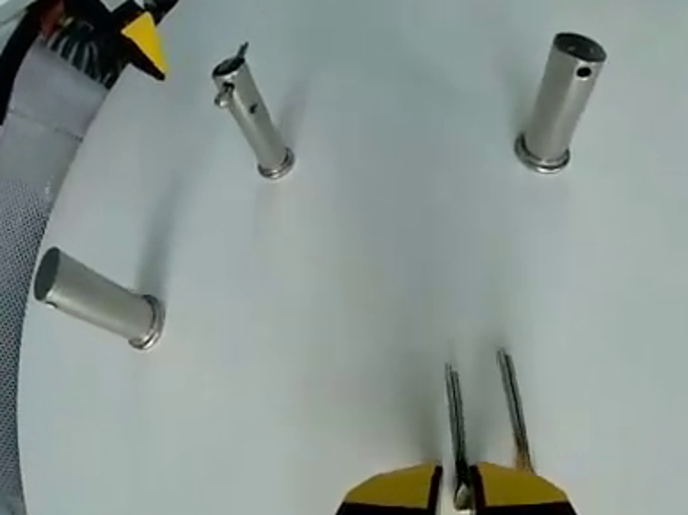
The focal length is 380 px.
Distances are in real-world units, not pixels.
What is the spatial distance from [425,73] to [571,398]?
184 mm

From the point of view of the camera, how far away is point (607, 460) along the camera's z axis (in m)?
0.099

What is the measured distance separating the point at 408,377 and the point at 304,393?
1.58 inches

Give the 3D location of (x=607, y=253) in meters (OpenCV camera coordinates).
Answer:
(0.111, -0.005, 0.132)

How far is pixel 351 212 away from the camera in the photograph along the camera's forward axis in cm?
16.5

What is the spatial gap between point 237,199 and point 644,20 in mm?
357

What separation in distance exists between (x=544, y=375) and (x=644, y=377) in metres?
0.045

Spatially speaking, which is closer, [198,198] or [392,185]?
[392,185]

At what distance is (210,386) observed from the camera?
14.7cm

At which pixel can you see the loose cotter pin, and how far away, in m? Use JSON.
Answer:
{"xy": [457, 419], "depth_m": 0.120}

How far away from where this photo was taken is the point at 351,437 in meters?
0.126

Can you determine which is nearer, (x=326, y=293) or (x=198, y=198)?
(x=326, y=293)

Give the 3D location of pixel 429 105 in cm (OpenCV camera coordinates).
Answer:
(4.1, -8.1, 18.4)

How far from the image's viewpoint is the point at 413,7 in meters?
0.233

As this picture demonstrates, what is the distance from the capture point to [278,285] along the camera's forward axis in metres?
0.158

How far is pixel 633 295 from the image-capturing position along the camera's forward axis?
12.2cm

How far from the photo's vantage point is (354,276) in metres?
0.152
